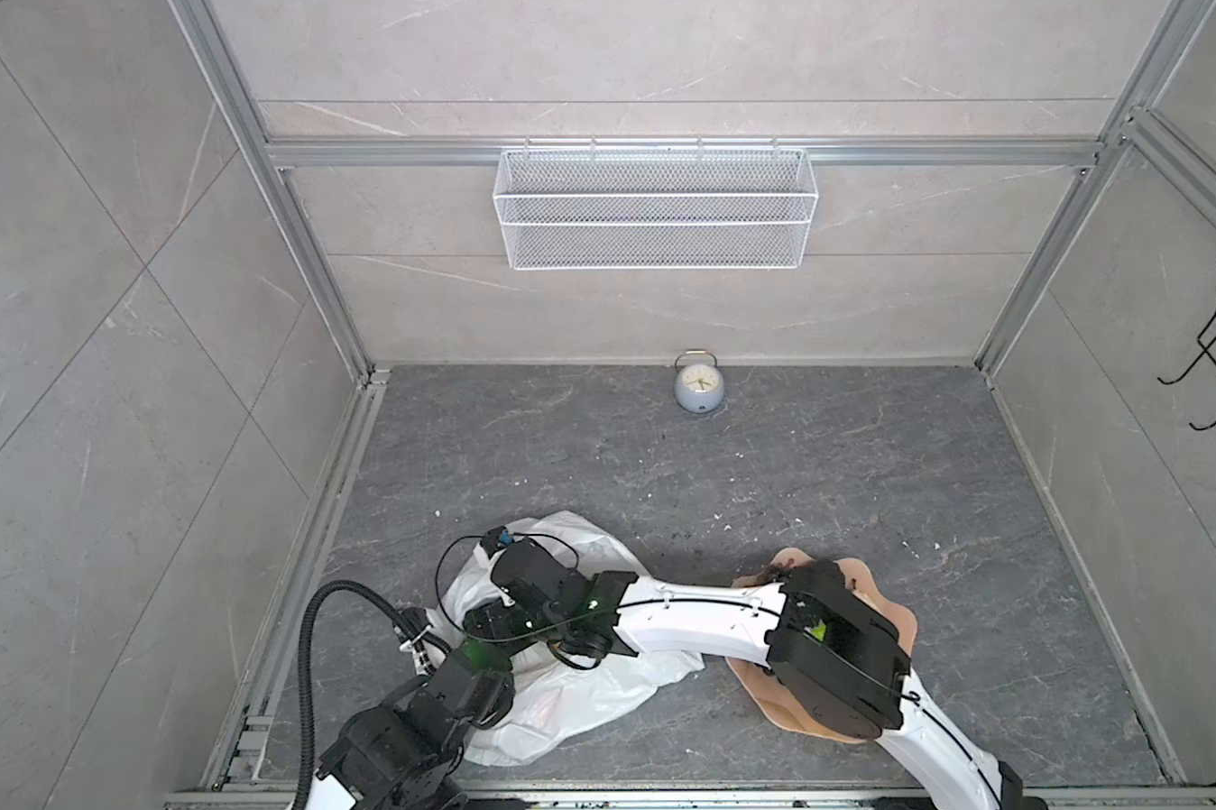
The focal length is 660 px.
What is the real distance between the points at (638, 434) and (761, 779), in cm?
55.1
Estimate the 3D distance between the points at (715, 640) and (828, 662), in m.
0.11
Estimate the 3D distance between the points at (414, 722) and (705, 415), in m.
0.69
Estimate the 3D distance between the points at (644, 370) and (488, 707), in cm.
71.9
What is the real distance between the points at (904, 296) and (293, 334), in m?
1.02
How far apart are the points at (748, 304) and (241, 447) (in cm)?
82.2
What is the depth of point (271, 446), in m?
0.99
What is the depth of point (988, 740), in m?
0.82
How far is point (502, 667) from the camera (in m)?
0.62
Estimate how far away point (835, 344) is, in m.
1.22
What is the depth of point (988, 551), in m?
0.99
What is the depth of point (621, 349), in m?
1.24
